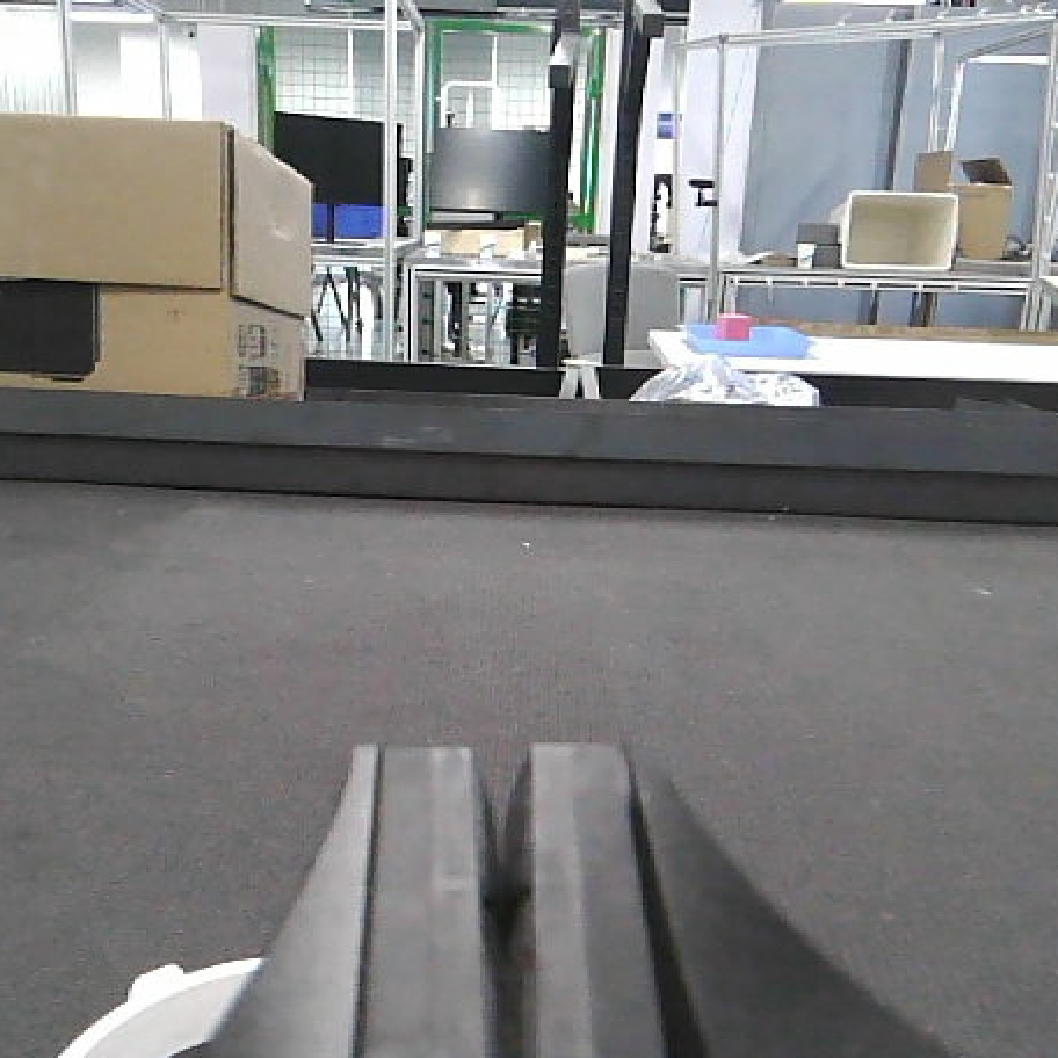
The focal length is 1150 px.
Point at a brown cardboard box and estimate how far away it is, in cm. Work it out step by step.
Position in the image: (165, 230)
Edge pixels: (26, 383), (36, 117)
Size in pixels = √((36 - 26)² + (383 - 117)²) = 266 px
Real size ≈ 21.6 cm
Depth = focal length · real size / size in pixels = 1150 · 21.6 / 266 = 93.4 cm
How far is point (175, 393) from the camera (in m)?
0.98
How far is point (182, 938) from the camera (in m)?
0.40
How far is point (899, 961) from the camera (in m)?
0.39
